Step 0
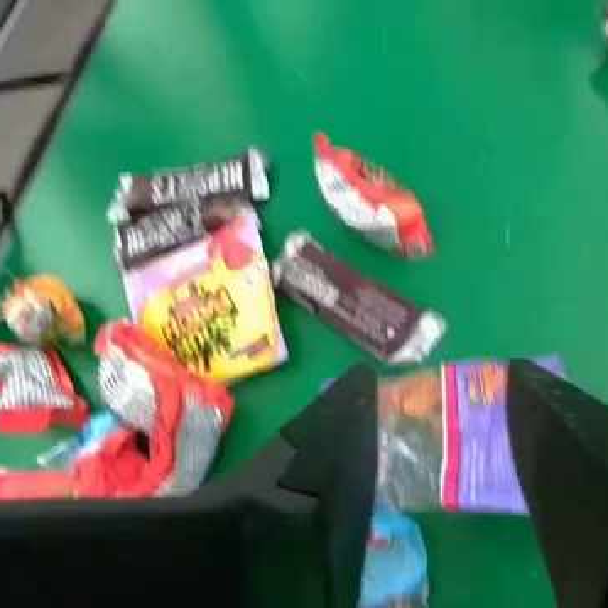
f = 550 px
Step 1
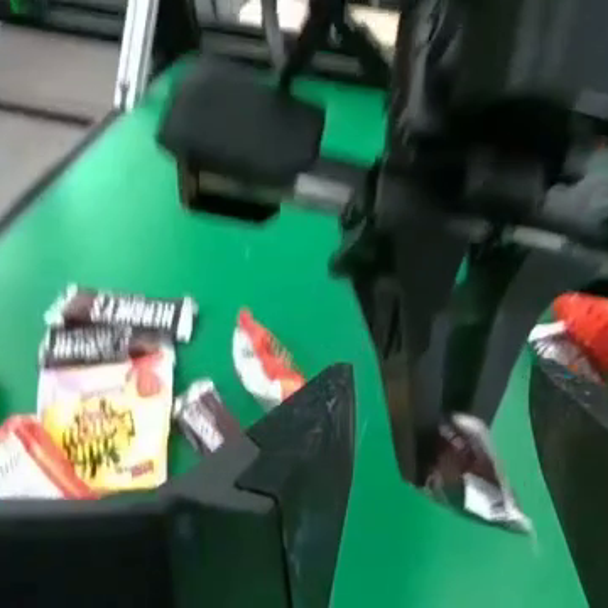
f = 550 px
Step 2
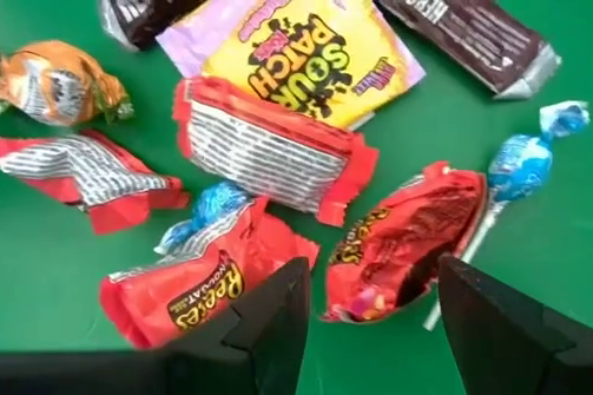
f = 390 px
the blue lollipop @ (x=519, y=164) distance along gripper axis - 3.1cm
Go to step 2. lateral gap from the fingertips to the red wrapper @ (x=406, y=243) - 0.8cm to the right
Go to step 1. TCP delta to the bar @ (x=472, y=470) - 1.3cm to the right; 4.3cm down; 3.3cm forward
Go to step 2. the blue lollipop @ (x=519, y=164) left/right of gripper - right
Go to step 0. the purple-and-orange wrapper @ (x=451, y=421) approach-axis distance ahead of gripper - 6.4cm
